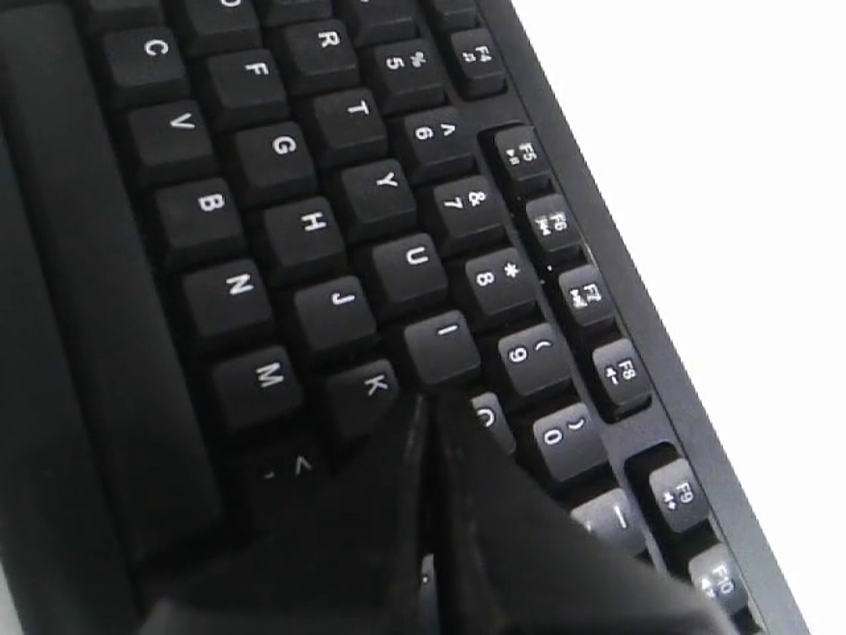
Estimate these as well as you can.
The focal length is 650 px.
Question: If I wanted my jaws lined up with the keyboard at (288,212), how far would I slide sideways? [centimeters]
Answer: 3.0 cm left

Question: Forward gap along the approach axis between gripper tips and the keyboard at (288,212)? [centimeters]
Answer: 3.6 cm

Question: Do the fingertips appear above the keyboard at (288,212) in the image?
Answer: no

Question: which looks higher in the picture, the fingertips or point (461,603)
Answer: the fingertips

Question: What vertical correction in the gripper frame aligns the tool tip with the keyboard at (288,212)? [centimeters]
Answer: 4.0 cm up

